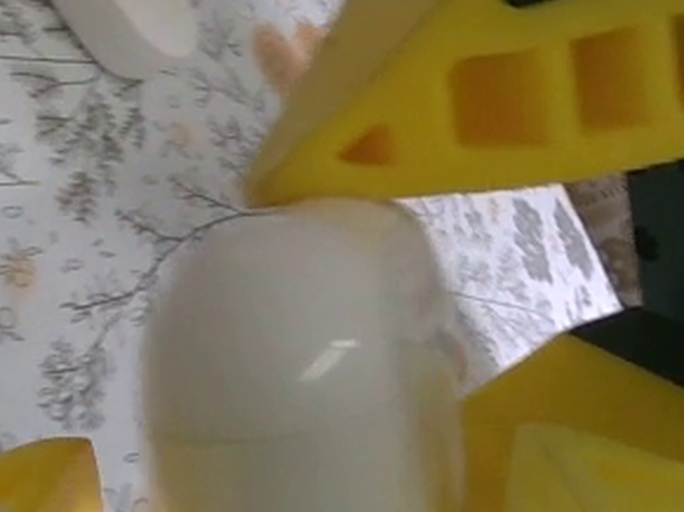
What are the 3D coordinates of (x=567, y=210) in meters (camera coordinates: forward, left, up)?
(0.706, -0.170, 0.036)

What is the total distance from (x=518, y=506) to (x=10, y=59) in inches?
8.64

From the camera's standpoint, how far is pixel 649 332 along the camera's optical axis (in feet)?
0.534

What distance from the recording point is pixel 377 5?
103mm

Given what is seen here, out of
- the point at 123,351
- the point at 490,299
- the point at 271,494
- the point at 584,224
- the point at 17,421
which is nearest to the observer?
the point at 271,494

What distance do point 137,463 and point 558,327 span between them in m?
0.381

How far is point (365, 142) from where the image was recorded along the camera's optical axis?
10.0 cm

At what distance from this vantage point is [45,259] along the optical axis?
0.250 m

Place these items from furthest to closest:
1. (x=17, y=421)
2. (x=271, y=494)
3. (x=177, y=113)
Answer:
(x=177, y=113) > (x=17, y=421) > (x=271, y=494)

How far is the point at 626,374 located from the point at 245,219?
91mm

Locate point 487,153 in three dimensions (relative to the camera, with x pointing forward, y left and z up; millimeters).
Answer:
(98, -15, 11)

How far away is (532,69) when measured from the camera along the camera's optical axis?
9.7 centimetres

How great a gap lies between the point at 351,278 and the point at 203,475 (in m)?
0.019

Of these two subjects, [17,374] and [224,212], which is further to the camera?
[224,212]

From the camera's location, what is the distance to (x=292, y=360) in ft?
0.225

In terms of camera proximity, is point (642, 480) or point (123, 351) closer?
point (642, 480)

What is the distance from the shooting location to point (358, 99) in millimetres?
96

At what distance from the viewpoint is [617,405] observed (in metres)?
0.141

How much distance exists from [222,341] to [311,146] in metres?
0.034

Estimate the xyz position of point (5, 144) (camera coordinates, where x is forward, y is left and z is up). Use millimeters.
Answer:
(250, 95, 31)

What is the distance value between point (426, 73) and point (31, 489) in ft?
0.180

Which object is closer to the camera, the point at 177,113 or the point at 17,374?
the point at 17,374

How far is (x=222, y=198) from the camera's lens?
0.330 meters
